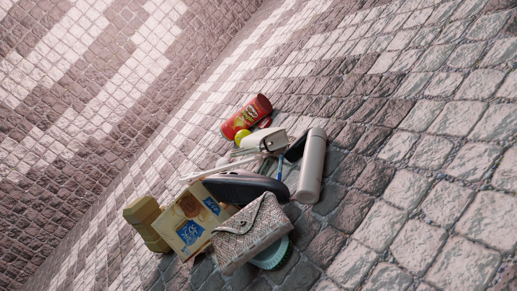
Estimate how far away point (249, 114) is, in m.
1.377
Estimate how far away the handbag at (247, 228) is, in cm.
82.0
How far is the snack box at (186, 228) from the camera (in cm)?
102.2
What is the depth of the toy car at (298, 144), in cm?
100.4
